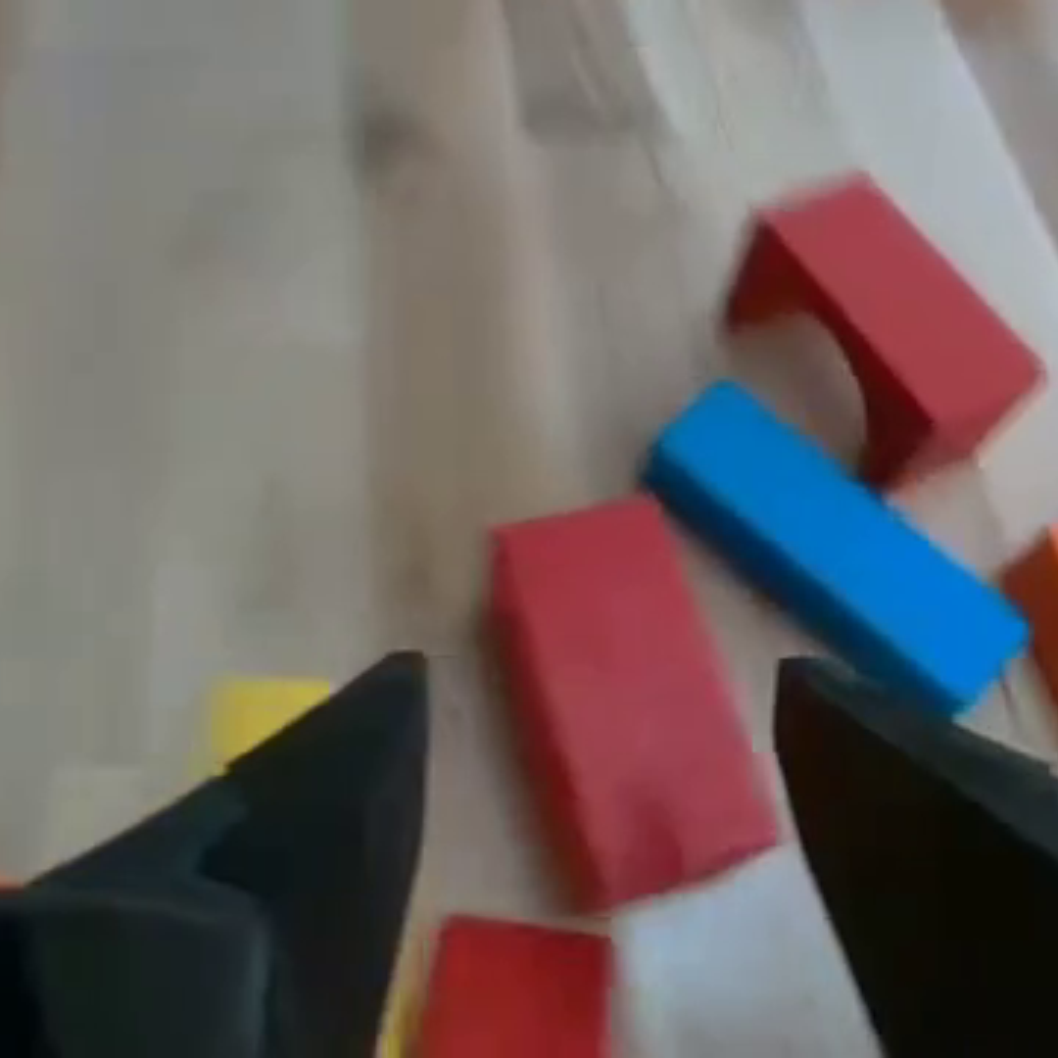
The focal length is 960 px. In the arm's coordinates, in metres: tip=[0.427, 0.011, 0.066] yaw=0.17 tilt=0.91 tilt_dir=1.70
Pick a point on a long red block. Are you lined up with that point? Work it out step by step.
Long red block: pixel (618, 697)
Where the gripper would land, going straight down: (588, 788)
Gap right in the image ≈ 0.005 m
Gap up in the image ≈ 0.013 m
Image right, in the arm's axes = (cos(yaw), sin(yaw)) = (cos(0.17), sin(0.17)) = (0.986, 0.169)
Image up, in the arm's axes = (-sin(yaw), cos(yaw)) = (-0.169, 0.986)
Move = gap right × image right + gap up × image up = 0.005 × (0.986, 0.169) + 0.013 × (-0.169, 0.986) = (0.003, 0.014) m
Goal = tip + move = (0.427, 0.011) + (0.003, 0.014) = (0.430, 0.025) m
Length of the move = √(0.003² + 0.014²) = 0.014 m
Lined up (within 0.02 m)? 0.014 < 0.02, so yes
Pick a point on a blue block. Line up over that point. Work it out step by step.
Blue block: pixel (821, 542)
Where the gripper would land, going straight down: (588, 788)
Gap right in the image ≈ 0.046 m
Gap up in the image ≈ 0.050 m
Image right, in the arm's axes = (cos(yaw), sin(yaw)) = (cos(0.17), sin(0.17)) = (0.986, 0.169)
Image up, in the arm's axes = (-sin(yaw), cos(yaw)) = (-0.169, 0.986)
Move = gap right × image right + gap up × image up = 0.046 × (0.986, 0.169) + 0.050 × (-0.169, 0.986) = (0.037, 0.057) m
Goal = tip + move = (0.427, 0.011) + (0.037, 0.057) = (0.464, 0.068) m
Length of the move = √(0.037² + 0.057²) = 0.068 m
Lined up already (within 0.02 m)? 0.068 ≥ 0.02, so no
